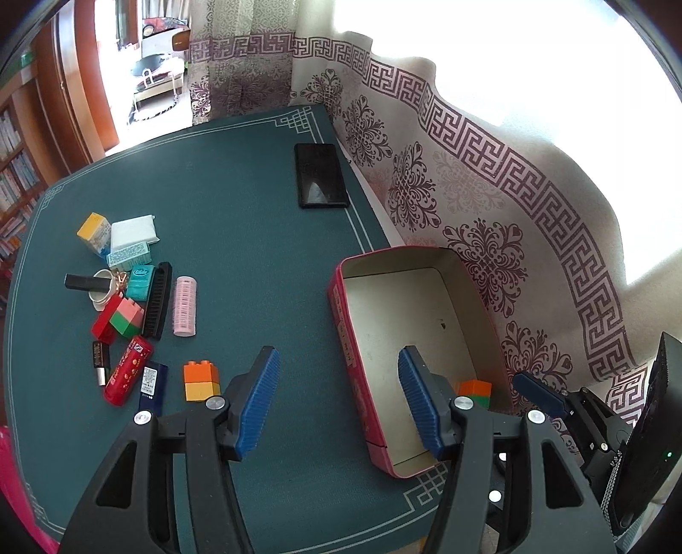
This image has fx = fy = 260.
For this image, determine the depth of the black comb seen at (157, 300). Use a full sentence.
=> The z-distance from the camera to the black comb seen at (157, 300) is 26.8 centimetres.
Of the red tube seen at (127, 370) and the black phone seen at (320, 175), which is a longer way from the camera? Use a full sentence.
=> Of the red tube seen at (127, 370) and the black phone seen at (320, 175), the camera is farther from the black phone.
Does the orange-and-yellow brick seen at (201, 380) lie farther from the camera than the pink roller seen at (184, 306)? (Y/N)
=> N
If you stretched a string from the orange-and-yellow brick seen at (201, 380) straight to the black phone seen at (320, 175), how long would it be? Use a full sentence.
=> The segment joining the orange-and-yellow brick seen at (201, 380) and the black phone seen at (320, 175) has a length of 34.7 centimetres.
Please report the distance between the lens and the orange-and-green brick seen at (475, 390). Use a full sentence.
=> Looking through the camera, the orange-and-green brick seen at (475, 390) is about 26.6 centimetres away.
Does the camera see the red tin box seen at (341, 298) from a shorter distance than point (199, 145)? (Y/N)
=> Y
